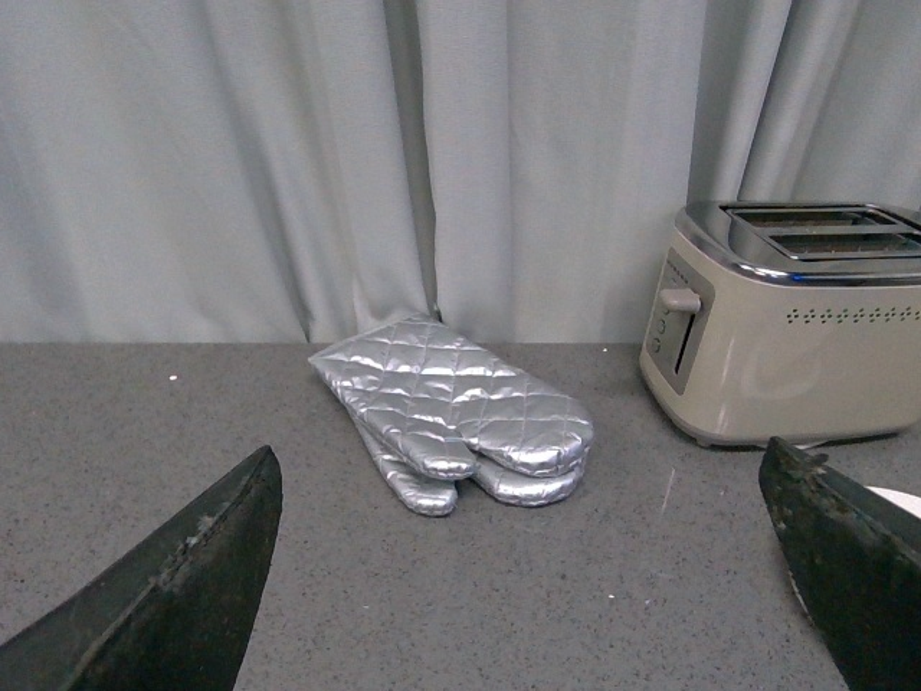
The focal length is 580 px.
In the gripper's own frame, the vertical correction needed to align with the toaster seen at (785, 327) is 13.7 centimetres down.
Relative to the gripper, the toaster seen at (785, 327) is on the right.
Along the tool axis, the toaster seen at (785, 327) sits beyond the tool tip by 31.5 centimetres.
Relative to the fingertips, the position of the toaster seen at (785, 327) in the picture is higher.
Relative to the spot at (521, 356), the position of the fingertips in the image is lower.
